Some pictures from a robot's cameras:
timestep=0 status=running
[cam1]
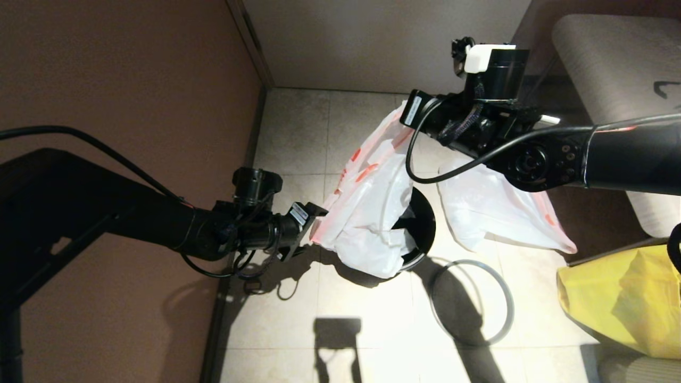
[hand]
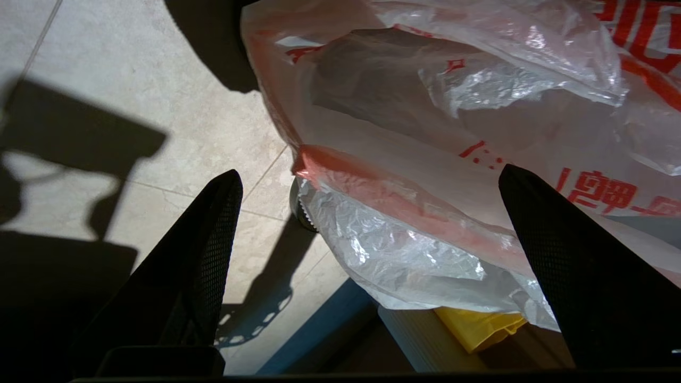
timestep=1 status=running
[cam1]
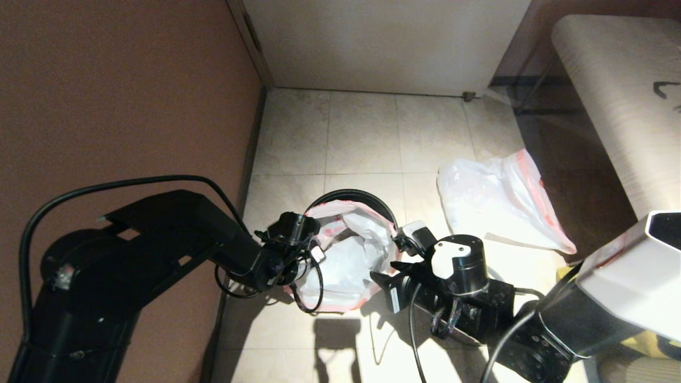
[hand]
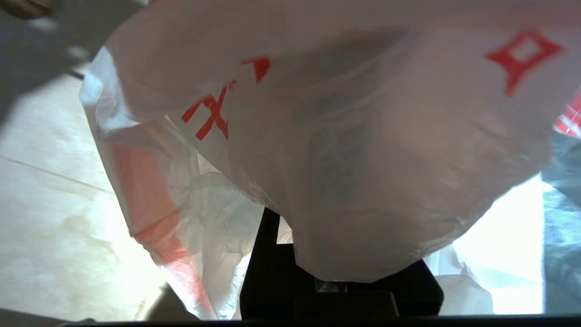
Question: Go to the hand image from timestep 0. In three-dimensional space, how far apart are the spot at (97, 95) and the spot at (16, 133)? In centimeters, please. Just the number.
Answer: 8.6

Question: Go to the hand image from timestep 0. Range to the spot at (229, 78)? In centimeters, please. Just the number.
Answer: 42.5

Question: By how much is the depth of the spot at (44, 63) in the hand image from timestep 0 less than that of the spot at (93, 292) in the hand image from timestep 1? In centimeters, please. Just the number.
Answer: 10.1

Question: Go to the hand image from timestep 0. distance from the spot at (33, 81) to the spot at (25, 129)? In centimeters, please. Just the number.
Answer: 5.6

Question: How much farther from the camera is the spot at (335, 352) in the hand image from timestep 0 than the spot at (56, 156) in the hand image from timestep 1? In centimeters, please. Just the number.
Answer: 99.5

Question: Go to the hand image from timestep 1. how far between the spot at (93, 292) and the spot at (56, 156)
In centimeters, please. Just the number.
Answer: 21.5

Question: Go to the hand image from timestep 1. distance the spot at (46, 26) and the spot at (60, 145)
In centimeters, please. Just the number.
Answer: 12.3

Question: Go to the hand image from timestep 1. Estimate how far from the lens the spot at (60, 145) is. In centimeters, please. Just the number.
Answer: 32.9

